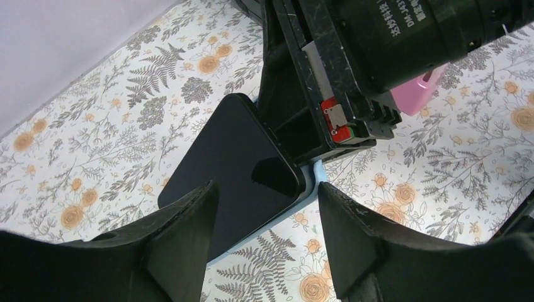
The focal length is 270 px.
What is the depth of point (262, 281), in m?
0.379
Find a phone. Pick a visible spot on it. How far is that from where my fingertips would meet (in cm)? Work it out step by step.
Where the fingertips would meet: at (264, 188), depth ≈ 14.9 cm
Phone: at (236, 156), depth ≈ 15.6 cm
Ahead = object depth - fingertip depth = 15.6 - 14.9 = 0.7 cm
Right of the fingertips ≈ -1.6 cm
Down from the fingertips ≈ -1.7 cm
Straight-line distance = √(ahead² + right² + down²) = √(0.7² + (-1.6)² + (-1.7)²) = 2.4 cm
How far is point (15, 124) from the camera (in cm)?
53.3
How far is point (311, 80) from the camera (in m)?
0.124
